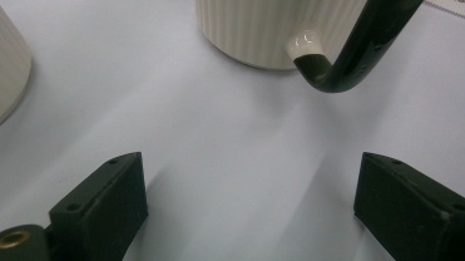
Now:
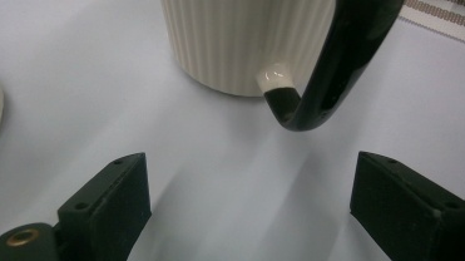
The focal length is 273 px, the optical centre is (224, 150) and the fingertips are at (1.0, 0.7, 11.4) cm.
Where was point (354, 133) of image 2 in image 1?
[378, 115]
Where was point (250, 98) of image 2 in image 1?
[275, 71]
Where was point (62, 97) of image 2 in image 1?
[86, 64]
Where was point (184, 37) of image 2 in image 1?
[216, 2]
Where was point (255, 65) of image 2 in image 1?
[285, 32]
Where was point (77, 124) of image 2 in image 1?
[98, 92]
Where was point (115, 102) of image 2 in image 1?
[138, 72]
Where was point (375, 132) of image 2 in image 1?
[400, 115]
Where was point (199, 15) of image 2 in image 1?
out of view
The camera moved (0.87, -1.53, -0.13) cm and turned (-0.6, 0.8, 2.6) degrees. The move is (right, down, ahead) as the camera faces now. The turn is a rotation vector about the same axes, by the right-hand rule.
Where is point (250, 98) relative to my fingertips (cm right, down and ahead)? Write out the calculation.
In image 1: (275, 71)
Lens distortion: small
With the camera's turn undone = (275, 71) rotated by (0.6, -0.8, -2.6) degrees = (268, 66)
Shift in y = 66 - 98 = -32 px
Pixels from centre = 66 - 150 = -84 px
Depth = (focal length * move down - pixels from centre * move ahead) / shift = (273 * (-1.53) - (-84) * (-0.13)) / (-32) = (-417.69 - 10.92) / (-32) = -428.61 / (-32) = 13.4 cm
Right of the camera = (x - centre x) * depth / focal length = (250 - 224) * 13.4 / 273 = 1.3 cm
Down from the camera = (y - centre y) * depth / focal length = (98 - 150) * 13.4 / 273 = -2.6 cm
From the fingertips = (right, down, depth) - fingertips = (1.3, -2.6, 13.4) - (1.0, 0.7, 11.4) = (0.3, -3.3, 2.0) cm
Between the fingers? no
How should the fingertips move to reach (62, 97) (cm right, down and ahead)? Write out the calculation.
In image 1: (86, 64)
Lens distortion: small
With the camera's turn undone = (86, 64) rotated by (0.6, -0.8, -2.6) degrees = (77, 67)
Shift in y = 67 - 97 = -30 px
Pixels from centre = 67 - 150 = -83 px
Depth = (focal length * move down - pixels from centre * move ahead) / shift = (273 * (-1.53) - (-83) * (-0.13)) / (-30) = (-417.69 - 10.79) / (-30) = -428.48 / (-30) = 14.3 cm
Right of the camera = (x - centre x) * depth / focal length = (62 - 224) * 14.3 / 273 = -8.5 cm
Down from the camera = (y - centre y) * depth / focal length = (97 - 150) * 14.3 / 273 = -2.8 cm
From the fingertips = (right, down, depth) - fingertips = (-8.5, -2.8, 14.3) - (1.0, 0.7, 11.4) = (-9.5, -3.5, 2.9) cm
Between the fingers? no
